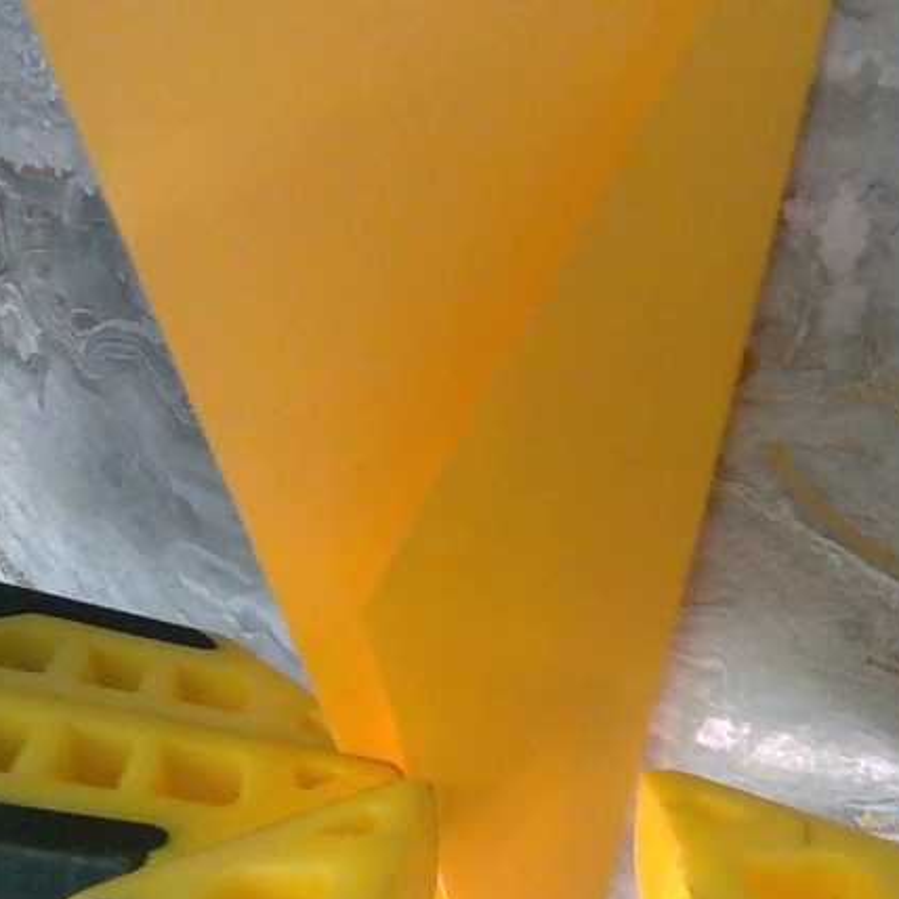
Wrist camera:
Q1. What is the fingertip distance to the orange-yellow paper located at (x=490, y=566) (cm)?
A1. 2.9

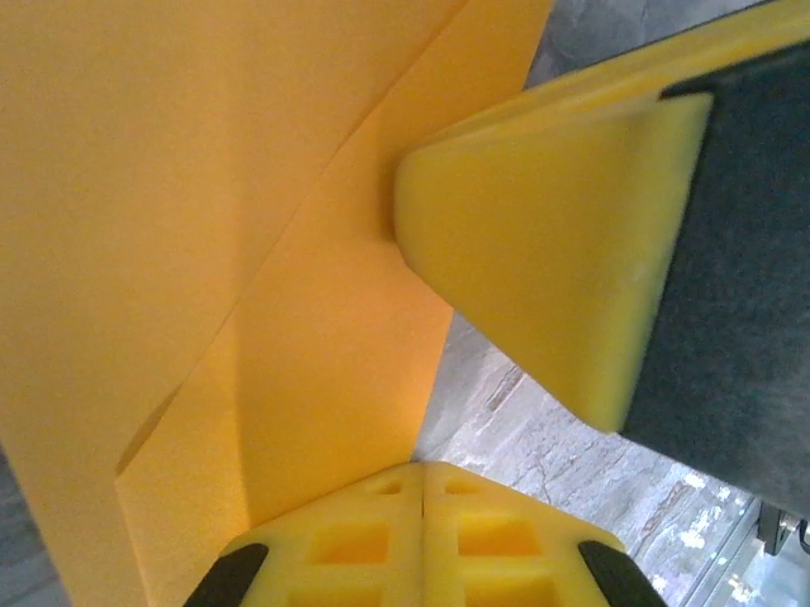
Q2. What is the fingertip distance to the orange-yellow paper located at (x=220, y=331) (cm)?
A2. 5.1

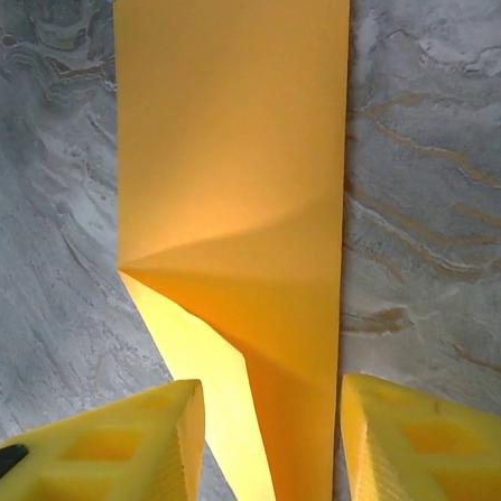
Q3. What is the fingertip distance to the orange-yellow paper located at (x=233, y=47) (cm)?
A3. 9.9

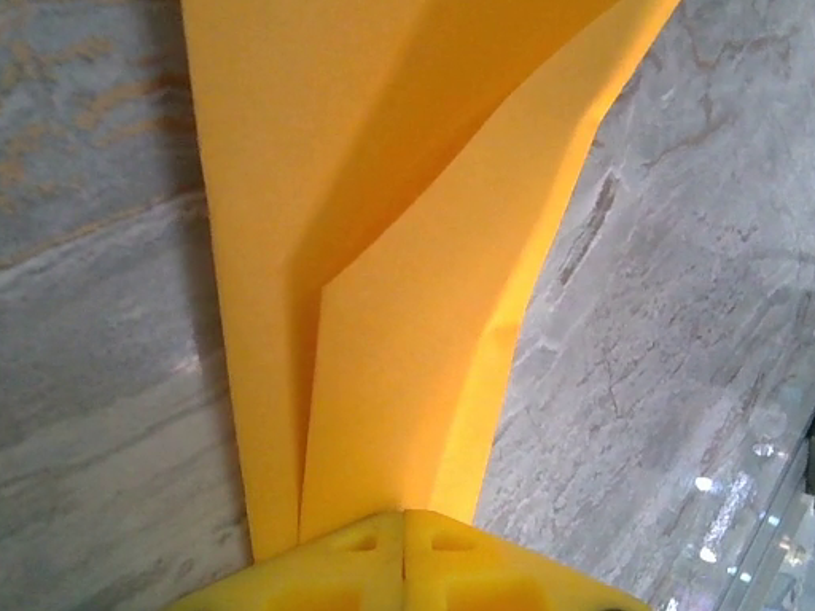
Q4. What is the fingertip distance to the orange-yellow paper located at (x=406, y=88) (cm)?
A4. 6.4

